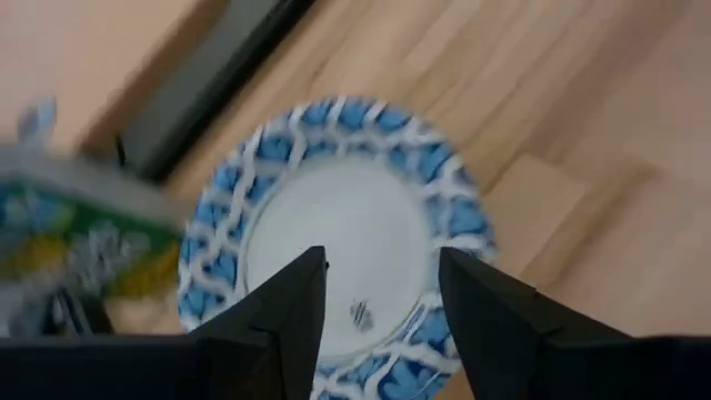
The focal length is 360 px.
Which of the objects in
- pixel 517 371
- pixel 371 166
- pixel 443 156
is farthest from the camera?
pixel 371 166

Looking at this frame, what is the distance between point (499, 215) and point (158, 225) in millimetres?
215

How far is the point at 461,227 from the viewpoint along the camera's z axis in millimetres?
174

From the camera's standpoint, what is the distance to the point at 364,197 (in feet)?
0.759

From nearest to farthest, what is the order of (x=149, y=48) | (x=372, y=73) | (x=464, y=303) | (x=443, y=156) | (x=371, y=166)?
(x=464, y=303) < (x=443, y=156) < (x=371, y=166) < (x=372, y=73) < (x=149, y=48)

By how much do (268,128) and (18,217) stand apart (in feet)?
0.455

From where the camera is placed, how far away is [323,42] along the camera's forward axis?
32.2 centimetres

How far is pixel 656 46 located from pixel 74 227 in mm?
354

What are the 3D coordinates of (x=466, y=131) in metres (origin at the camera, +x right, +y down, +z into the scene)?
(0.073, -0.049, 0.243)

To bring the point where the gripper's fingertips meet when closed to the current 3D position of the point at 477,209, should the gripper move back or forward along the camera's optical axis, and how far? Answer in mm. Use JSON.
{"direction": "forward", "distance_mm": 67}

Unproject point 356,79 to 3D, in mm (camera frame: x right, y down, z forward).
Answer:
(-2, -102, 295)

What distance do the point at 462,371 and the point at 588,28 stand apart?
9.10 inches

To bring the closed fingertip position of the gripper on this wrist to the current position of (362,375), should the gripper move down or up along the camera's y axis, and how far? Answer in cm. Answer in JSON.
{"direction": "down", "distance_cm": 6.4}

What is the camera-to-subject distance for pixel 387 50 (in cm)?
29.2

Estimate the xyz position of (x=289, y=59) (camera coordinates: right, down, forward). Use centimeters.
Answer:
(-6.4, -13.4, 33.2)

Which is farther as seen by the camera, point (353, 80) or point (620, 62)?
point (353, 80)

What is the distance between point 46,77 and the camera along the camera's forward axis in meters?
0.441

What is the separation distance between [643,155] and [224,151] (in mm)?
306

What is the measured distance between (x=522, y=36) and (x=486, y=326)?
9.50 inches

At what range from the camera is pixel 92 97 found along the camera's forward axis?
38.1 centimetres

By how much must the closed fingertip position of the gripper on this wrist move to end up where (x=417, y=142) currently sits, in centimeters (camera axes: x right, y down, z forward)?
(2.3, -5.3, 9.1)

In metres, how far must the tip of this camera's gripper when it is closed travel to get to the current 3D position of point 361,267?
0.110

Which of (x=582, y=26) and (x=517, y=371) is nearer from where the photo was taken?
(x=517, y=371)

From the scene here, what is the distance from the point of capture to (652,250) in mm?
182

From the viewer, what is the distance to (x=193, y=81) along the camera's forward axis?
346 millimetres

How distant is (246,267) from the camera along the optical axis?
242 mm

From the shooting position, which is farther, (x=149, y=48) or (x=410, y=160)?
(x=149, y=48)
